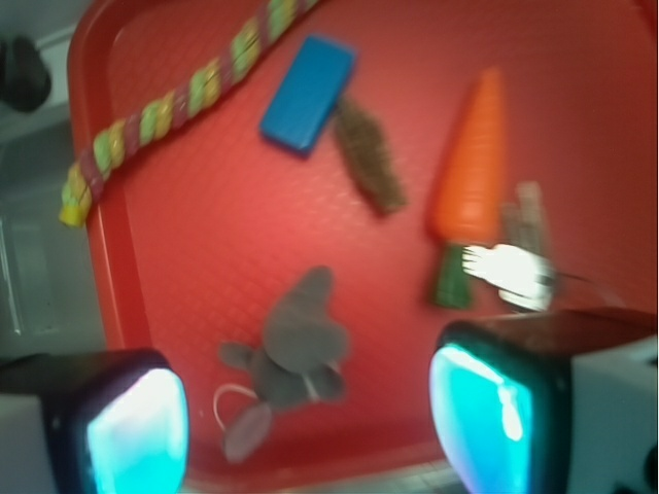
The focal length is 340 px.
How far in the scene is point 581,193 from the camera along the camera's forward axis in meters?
0.172

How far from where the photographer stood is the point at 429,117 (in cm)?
17.7

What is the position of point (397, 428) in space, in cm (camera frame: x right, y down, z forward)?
(4.4, 9.1, 17.1)

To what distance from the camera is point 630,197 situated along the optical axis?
171 mm

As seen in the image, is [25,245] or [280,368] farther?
[25,245]

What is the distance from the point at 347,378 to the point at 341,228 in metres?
0.078

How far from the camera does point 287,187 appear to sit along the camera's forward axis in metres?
0.180

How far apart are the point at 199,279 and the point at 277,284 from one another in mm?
42

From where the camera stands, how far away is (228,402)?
7.00 inches

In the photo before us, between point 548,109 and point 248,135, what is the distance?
16.3 cm

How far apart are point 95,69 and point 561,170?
10.40 inches

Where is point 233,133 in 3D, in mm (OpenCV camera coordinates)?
(-43, -64, 182)

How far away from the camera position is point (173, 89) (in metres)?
0.184

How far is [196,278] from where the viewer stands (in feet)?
0.592

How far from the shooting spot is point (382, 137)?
171mm

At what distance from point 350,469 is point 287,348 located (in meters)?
0.075

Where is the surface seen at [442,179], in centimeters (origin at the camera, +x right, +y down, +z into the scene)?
(6.7, -3.8, 17.6)

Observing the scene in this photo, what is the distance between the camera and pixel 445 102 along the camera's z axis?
17.7 cm

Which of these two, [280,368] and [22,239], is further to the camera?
[22,239]

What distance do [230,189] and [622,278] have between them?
218 millimetres
